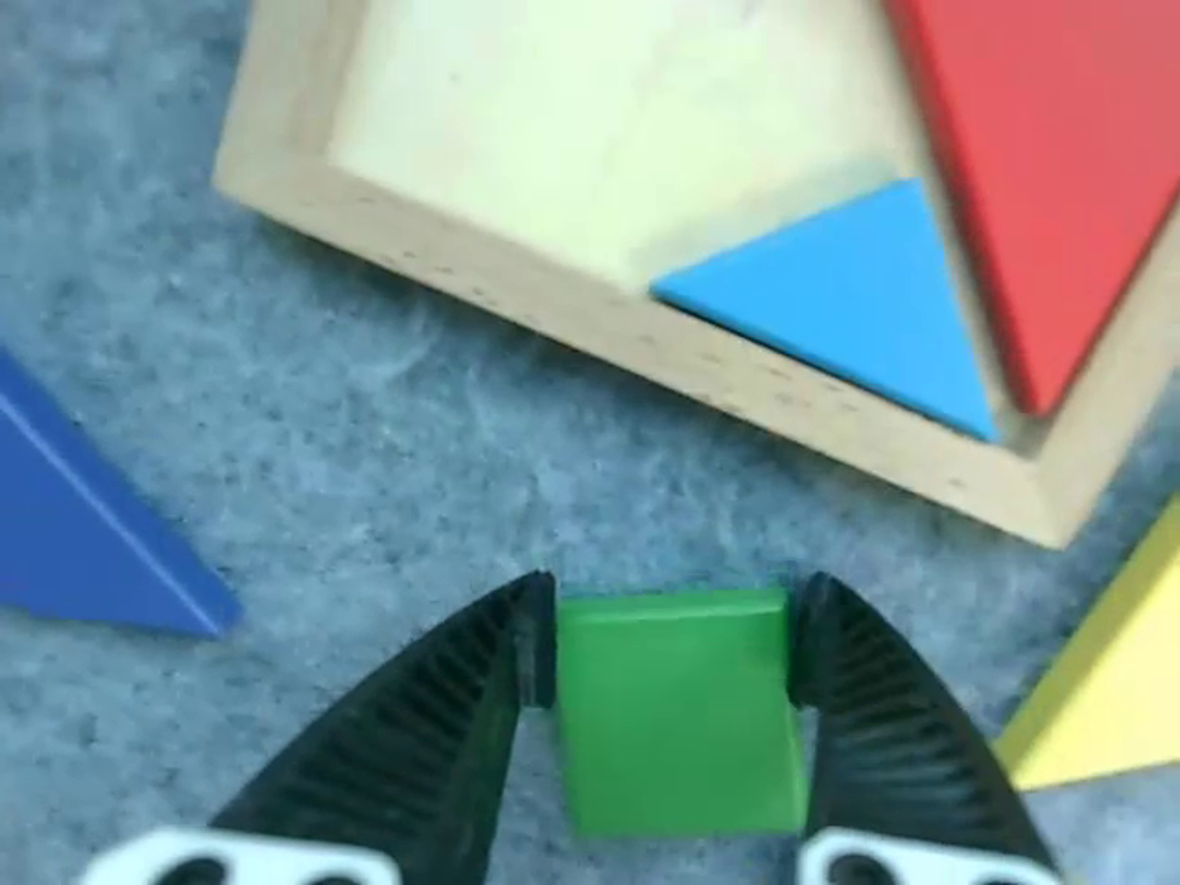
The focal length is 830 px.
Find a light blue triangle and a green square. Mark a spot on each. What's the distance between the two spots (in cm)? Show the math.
Light blue triangle: at (839, 297), depth ≈ 10.1 cm
Green square: at (673, 708), depth ≈ 11.5 cm
Difference across the image ≈ 5.8 cm
Depth difference = 11.5 − 10.1 = 1.4 cm
Total distance = √(difference across the image² + depth difference²) = √(5.8² + 1.4²) = 6.0 cm
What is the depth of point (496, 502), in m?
0.121
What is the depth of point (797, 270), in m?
0.101
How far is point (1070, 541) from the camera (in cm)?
11.4
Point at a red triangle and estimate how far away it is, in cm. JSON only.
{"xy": [1051, 150], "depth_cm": 9.5}
